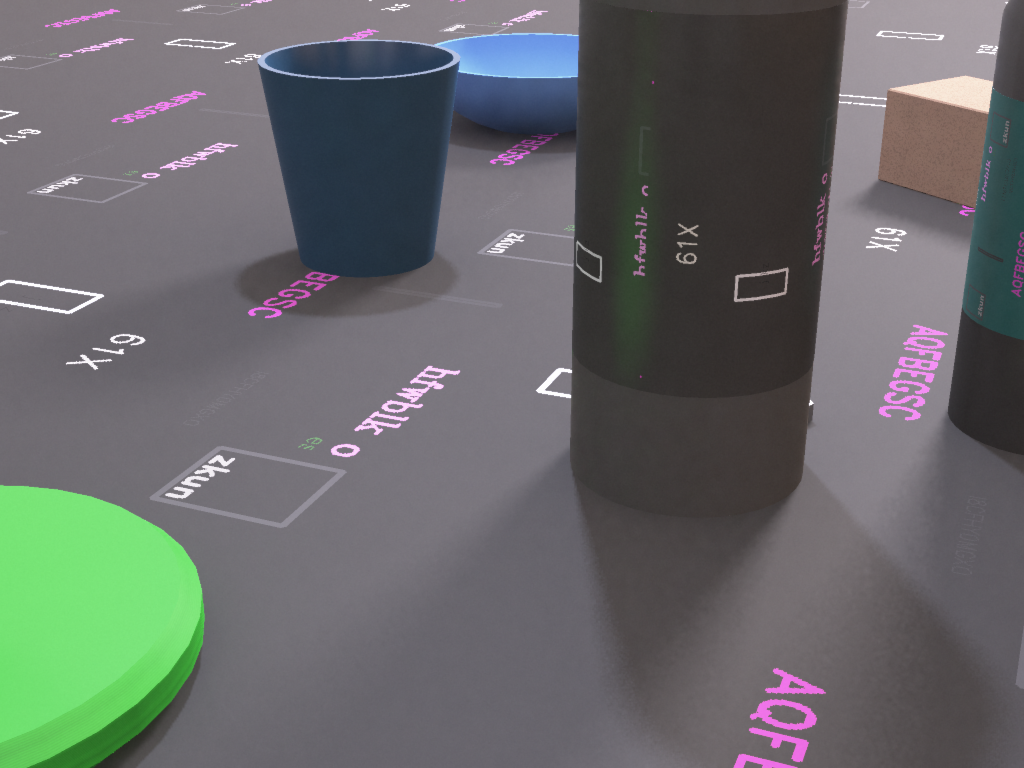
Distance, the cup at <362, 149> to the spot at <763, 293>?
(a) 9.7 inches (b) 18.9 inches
a
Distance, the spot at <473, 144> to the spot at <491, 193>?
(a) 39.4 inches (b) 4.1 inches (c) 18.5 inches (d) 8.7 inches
b
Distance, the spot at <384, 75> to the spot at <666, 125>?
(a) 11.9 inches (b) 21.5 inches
a
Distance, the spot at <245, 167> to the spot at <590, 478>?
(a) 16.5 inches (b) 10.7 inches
a
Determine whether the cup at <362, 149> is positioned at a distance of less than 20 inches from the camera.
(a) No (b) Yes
a
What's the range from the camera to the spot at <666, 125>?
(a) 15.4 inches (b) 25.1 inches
a
